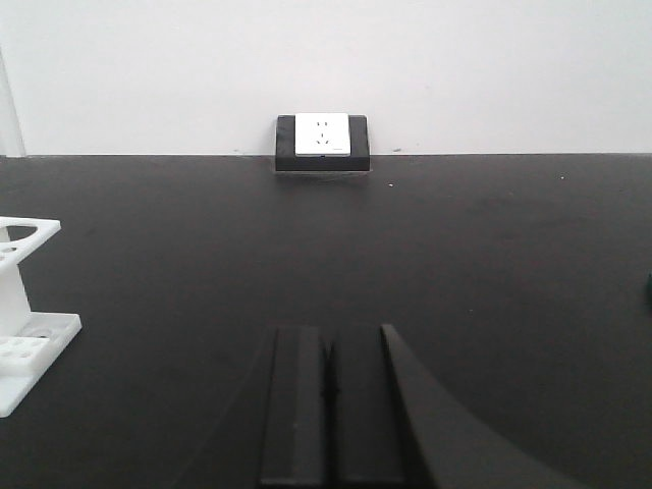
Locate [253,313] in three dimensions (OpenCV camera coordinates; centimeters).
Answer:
(-6.1, 7.0, 41.7)

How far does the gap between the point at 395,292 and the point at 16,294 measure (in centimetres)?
30.2

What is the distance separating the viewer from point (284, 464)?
0.07 m

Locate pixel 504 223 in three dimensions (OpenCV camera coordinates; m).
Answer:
(0.201, -0.005, 0.574)

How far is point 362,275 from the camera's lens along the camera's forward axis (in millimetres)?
470

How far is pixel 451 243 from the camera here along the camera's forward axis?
20.79 inches

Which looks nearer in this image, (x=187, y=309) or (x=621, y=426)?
(x=621, y=426)

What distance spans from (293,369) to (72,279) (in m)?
0.44

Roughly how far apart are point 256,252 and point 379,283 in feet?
0.45

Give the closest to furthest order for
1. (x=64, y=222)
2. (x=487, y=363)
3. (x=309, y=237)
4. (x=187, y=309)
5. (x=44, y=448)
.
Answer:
(x=44, y=448)
(x=487, y=363)
(x=187, y=309)
(x=309, y=237)
(x=64, y=222)

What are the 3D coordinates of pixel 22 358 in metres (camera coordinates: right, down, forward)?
(-0.208, 0.089, 0.347)

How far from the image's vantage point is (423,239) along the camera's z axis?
53.6 cm

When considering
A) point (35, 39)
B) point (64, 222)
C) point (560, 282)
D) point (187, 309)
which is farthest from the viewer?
point (35, 39)

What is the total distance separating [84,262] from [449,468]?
0.50 metres

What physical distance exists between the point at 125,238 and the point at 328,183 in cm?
27.4

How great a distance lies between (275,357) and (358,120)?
0.74m

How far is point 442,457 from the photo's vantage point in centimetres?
6.9

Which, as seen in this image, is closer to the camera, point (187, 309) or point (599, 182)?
point (187, 309)

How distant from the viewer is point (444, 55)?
0.81 meters

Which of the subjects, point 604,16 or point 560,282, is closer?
point 560,282

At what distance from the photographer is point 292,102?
2.743 feet

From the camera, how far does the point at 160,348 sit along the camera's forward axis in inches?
14.76

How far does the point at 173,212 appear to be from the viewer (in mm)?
612
